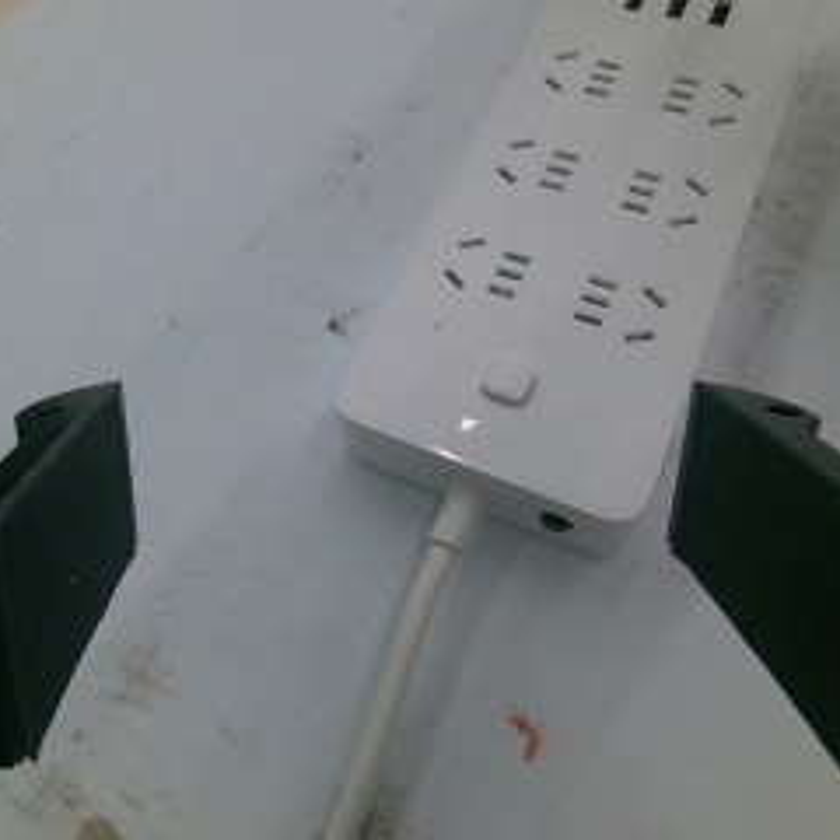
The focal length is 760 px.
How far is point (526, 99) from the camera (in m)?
0.25
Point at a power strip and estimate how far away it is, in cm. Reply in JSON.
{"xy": [519, 376], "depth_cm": 20.1}
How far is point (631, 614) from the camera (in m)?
0.20
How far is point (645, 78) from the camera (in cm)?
24.5
